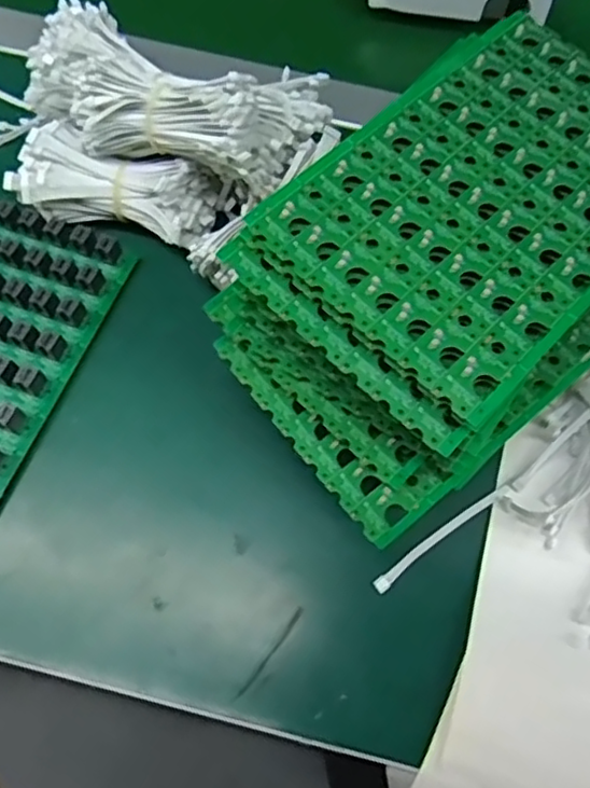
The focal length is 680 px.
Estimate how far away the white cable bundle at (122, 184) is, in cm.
38.7
